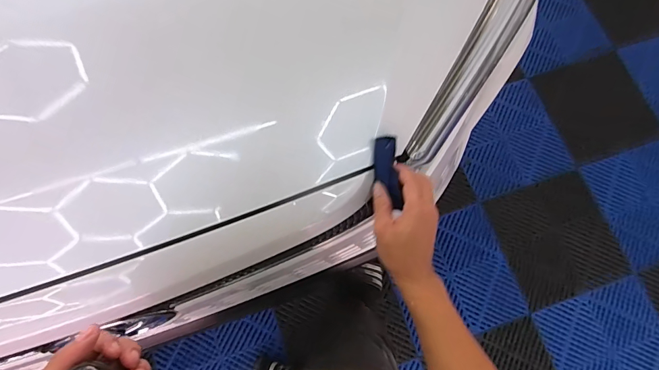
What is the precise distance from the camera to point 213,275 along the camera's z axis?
46.8 cm

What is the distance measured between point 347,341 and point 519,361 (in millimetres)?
848

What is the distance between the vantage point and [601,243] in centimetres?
133.1

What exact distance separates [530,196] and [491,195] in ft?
0.424

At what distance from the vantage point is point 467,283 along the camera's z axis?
1288 millimetres

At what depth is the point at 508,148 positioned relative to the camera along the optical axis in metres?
1.437

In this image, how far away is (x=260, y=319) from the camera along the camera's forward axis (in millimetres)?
1290

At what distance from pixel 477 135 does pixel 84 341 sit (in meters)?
1.395

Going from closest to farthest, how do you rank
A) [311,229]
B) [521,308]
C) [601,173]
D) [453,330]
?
[453,330], [311,229], [521,308], [601,173]

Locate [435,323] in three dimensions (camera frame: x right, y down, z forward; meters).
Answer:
(0.114, 0.148, 0.414)

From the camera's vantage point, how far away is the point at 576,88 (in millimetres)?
1493

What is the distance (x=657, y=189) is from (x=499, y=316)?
0.699 metres

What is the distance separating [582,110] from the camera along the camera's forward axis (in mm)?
1484

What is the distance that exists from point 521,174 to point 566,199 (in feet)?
0.566

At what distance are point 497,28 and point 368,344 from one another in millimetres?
543

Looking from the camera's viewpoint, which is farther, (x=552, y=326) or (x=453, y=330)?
(x=552, y=326)

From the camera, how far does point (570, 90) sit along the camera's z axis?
150.7cm

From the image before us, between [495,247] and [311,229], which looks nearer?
[311,229]

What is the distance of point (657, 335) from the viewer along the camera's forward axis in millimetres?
1219

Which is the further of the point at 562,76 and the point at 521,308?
the point at 562,76

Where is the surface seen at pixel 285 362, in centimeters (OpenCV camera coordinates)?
(-14.2, 56.8, 124.0)

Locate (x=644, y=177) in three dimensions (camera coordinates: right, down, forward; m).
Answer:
(1.094, -0.025, 1.345)

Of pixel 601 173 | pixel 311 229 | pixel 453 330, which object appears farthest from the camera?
pixel 601 173
